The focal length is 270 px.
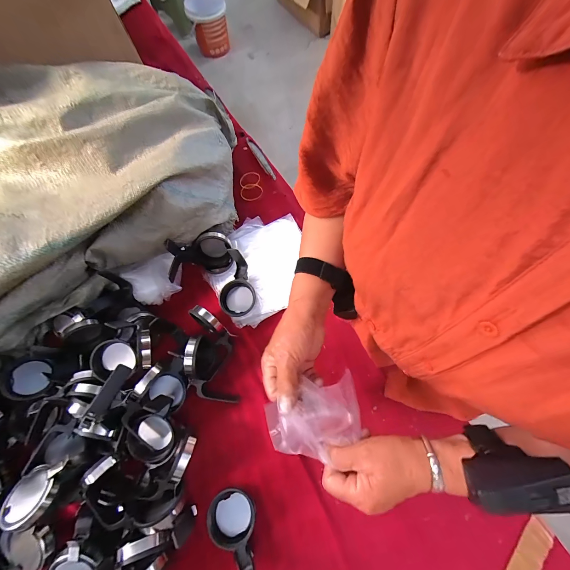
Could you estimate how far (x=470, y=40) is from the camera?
136mm

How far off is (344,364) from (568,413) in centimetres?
31.2

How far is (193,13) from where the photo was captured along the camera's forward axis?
4.043ft

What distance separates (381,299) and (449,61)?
0.178 meters

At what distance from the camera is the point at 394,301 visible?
24.3cm

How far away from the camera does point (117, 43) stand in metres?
0.714

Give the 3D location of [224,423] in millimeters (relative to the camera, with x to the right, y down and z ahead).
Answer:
(-101, 229, 438)

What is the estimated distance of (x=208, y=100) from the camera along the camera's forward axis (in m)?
0.528

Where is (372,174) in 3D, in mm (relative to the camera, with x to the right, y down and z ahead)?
(70, -89, 213)

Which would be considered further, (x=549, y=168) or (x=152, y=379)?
(x=152, y=379)

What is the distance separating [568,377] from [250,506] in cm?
43.4

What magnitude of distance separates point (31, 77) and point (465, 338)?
767mm

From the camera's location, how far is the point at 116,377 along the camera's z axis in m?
0.398

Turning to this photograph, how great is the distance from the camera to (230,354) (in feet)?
1.576

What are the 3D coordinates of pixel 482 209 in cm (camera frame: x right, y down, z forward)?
(12.0, -4.6, 16.1)

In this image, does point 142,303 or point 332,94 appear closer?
point 332,94

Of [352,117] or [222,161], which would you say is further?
[222,161]

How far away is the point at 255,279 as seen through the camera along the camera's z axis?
539 millimetres

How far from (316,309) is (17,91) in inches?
25.68

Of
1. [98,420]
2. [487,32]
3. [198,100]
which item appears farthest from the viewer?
[198,100]

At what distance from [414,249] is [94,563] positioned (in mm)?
557

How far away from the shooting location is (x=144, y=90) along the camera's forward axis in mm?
493

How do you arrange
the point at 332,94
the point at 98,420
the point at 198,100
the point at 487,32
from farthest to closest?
1. the point at 198,100
2. the point at 98,420
3. the point at 332,94
4. the point at 487,32
